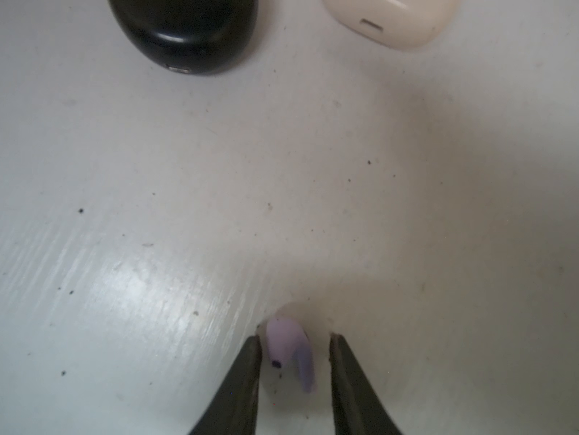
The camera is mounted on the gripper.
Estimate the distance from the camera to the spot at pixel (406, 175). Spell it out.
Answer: ten centimetres
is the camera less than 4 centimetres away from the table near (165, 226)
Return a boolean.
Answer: false
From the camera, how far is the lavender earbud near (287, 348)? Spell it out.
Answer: ten centimetres
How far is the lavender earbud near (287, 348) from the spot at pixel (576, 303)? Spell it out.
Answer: thirteen centimetres
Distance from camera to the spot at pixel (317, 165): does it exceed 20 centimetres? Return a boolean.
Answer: false
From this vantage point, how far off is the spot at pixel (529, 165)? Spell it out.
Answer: ten centimetres
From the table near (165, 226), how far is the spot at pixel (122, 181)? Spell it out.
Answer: two centimetres
